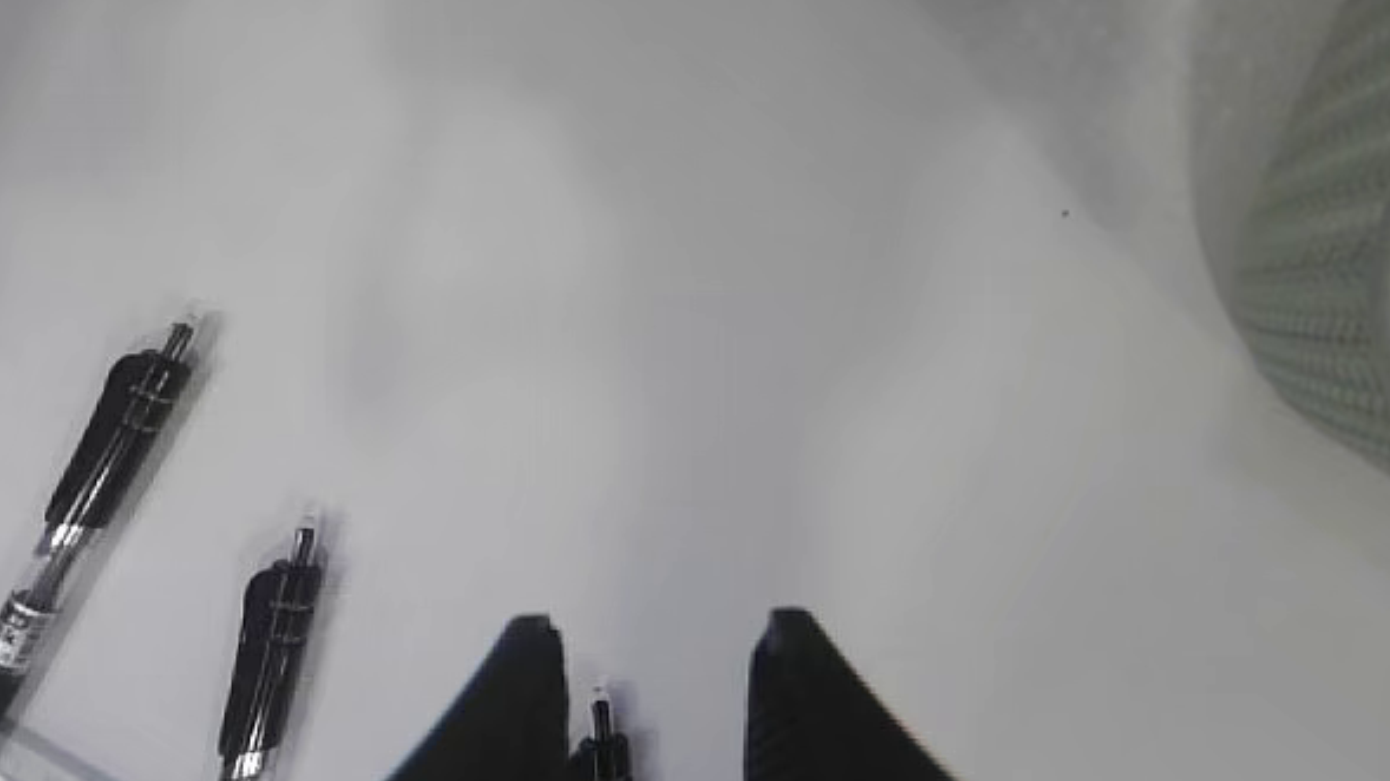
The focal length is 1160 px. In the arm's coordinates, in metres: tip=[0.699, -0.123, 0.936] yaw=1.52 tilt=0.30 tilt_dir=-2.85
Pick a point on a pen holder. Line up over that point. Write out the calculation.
Pen holder: at (1327, 230)
Spot straight below the gripper: (699, 425)
Offset right in the picture ≈ 0.103 m
Offset up in the picture ≈ 0.043 m
Picture right, in the arm's axes = (cos(yaw), sin(yaw)) = (cos(1.52), sin(1.52)) = (0.051, 0.999)
Picture up, in the arm's axes = (-sin(yaw), cos(yaw)) = (-0.999, 0.051)
Move = offset right × picture right + offset up × picture up = 0.103 × (0.051, 0.999) + 0.043 × (-0.999, 0.051) = (-0.038, 0.105) m
Target = tip + move = (0.699, -0.123) + (-0.038, 0.105) = (0.661, -0.018) m
Distance to move = √((-0.038)² + 0.105²) = 0.112 m
Lined up already (within 0.02 m)? 0.112 ≥ 0.02, so no
